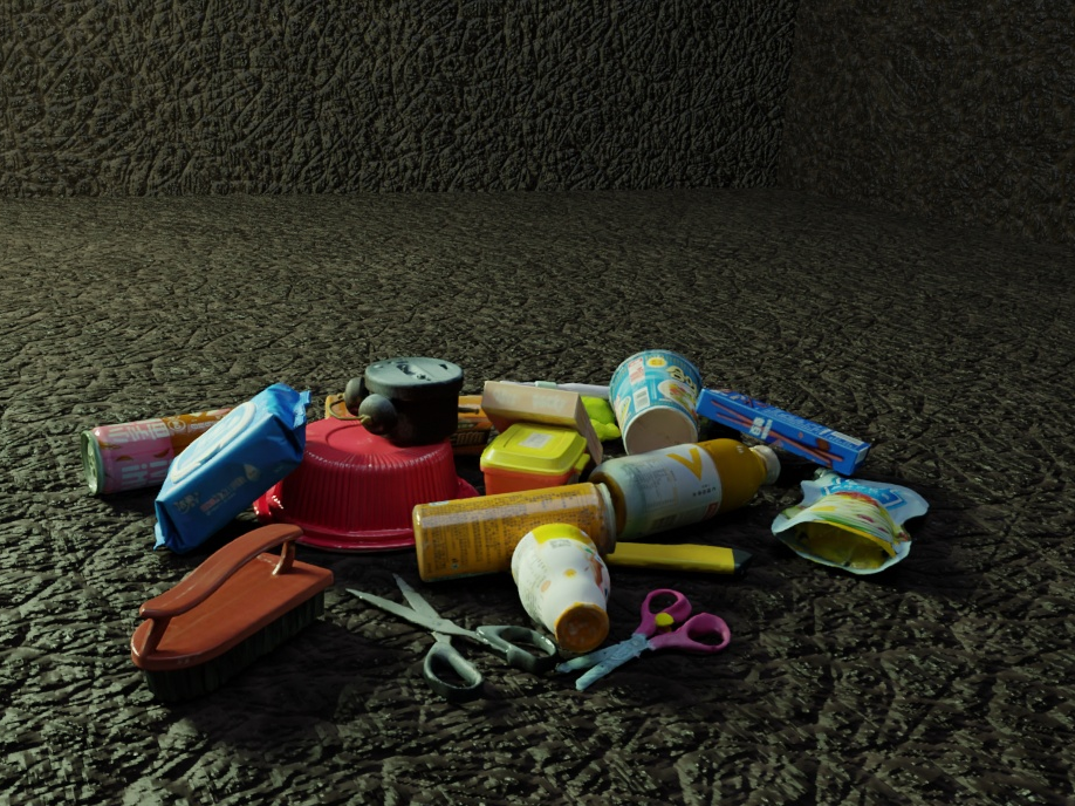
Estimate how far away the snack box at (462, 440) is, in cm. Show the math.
Opposite edges: (325, 416), (487, 417)
Real size parallel to the image plane ≈ 15.2 cm
Apparent size = √((487 − 325)² + (417 − 416)²) = 162 px
Focal length ≈ 1070 px
Distance from the camera = focal length × real size / apparent size = 1070 × 15.2 / 162 = 100.4 cm
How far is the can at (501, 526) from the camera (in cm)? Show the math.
Opposite edges: (415, 544), (614, 518)
Real size parallel to the image plane ≈ 14.9 cm
Apparent size = √((614 − 415)² + (544 − 518)²) = 201 px
Distance from the camera = focal length × real size / apparent size = 1070 × 14.9 / 201 = 79.3 cm
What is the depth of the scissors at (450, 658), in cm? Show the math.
Opposite edges: (346, 590), (547, 668)
Real size parallel to the image plane ≈ 14.5 cm
Apparent size = √((547 − 346)² + (668 − 590)²) = 216 px
Distance from the camera = focal length × real size / apparent size = 1070 × 14.5 / 216 = 71.8 cm
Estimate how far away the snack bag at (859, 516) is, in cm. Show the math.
Opposite edges: (778, 514), (909, 551)
Real size parallel to the image plane ≈ 11.7 cm
Apparent size = √((909 − 778)² + (551 − 514)²) = 136 px
Distance from the camera = focal length × real size / apparent size = 1070 × 11.7 / 136 = 92.1 cm
